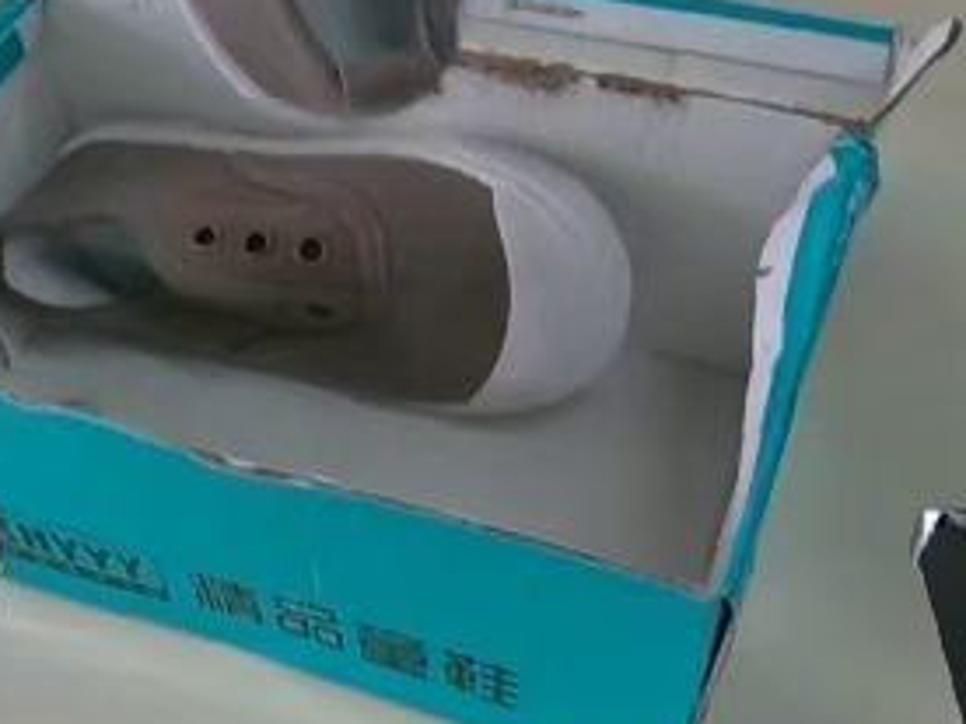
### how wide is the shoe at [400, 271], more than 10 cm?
no

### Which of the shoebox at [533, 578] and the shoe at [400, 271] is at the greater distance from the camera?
the shoe

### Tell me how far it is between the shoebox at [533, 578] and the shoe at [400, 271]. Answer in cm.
8.7 cm

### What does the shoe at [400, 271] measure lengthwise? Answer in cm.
14.7 cm

